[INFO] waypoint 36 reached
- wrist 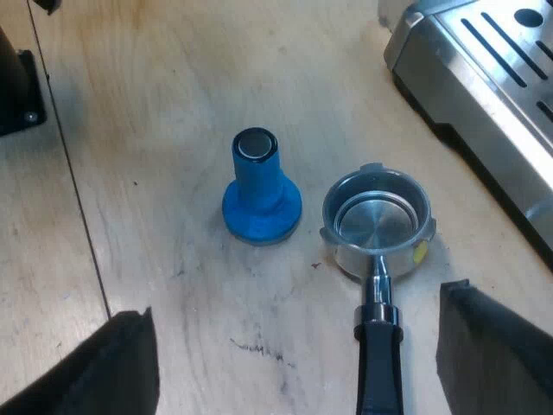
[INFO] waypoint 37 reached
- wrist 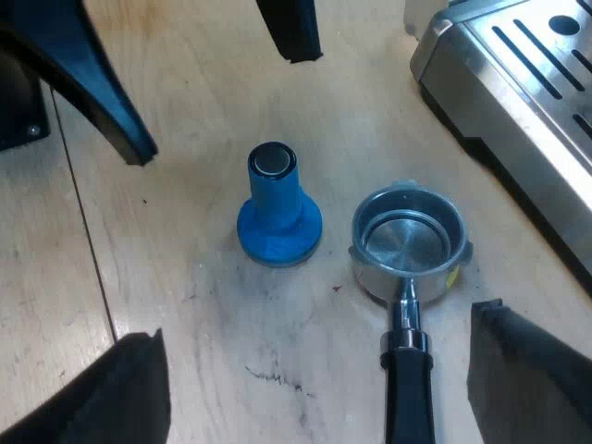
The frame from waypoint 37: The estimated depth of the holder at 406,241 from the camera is 312 mm.
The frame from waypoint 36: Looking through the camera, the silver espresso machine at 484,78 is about 321 mm away.
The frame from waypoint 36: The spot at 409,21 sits 355 mm from the camera.
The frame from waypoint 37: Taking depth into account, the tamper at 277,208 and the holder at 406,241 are 74 mm apart.
